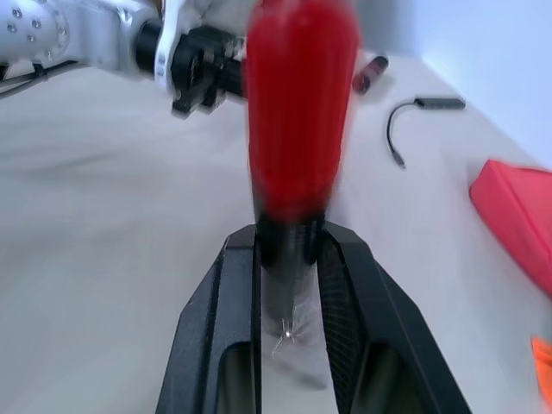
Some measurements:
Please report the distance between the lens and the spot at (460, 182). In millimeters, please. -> Approximately 463 millimeters.
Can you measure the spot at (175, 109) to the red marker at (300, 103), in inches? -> Approximately 9.3 inches.
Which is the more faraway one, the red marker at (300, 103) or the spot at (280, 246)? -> The spot at (280, 246).
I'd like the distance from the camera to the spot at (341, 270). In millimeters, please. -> Approximately 73 millimeters.
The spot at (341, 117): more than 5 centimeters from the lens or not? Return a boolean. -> True
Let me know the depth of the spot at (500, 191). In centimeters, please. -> Approximately 40.9 centimeters.
